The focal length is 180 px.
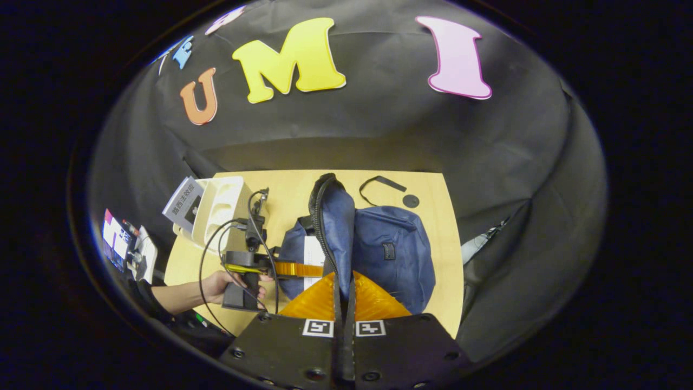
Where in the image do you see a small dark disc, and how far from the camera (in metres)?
[411,201], 0.528 metres

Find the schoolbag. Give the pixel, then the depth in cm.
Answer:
(392,249), 40.4 cm

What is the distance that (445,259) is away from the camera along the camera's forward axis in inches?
15.20

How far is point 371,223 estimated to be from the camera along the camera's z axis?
0.45 m

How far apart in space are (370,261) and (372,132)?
0.40 meters

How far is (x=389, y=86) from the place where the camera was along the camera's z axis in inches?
13.42

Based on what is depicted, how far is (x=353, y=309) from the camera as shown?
8.2 centimetres

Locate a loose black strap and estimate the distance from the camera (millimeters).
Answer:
(394, 186), 576 millimeters

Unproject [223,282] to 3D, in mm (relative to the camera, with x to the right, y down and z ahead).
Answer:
(-205, 157, 202)

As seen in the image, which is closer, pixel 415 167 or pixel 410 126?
pixel 410 126

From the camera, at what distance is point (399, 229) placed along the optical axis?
433mm

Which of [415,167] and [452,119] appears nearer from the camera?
[452,119]

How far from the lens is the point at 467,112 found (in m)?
0.32

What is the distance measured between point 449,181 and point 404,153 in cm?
22.5

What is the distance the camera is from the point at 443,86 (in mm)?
274

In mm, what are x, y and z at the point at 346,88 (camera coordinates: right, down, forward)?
(-2, -337, 376)

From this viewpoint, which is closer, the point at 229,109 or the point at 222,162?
the point at 229,109

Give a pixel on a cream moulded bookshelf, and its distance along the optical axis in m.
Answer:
(218,208), 0.397 m

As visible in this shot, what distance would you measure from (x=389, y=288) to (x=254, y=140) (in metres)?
0.71

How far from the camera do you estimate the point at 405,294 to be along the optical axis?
12.50 inches

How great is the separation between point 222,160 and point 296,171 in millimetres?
435

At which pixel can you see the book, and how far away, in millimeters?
(313, 255), 400 millimeters
